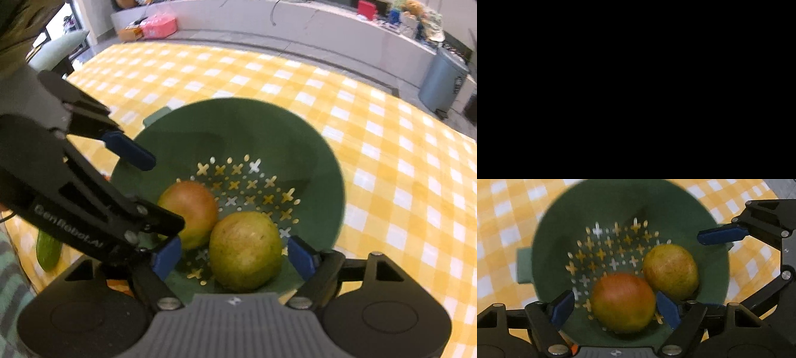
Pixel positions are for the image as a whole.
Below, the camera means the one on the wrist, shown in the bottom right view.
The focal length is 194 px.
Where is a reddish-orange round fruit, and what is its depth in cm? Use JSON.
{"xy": [624, 302], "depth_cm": 17.6}
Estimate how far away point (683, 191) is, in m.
0.213
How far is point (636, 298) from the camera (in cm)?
17.9
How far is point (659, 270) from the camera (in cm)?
19.6
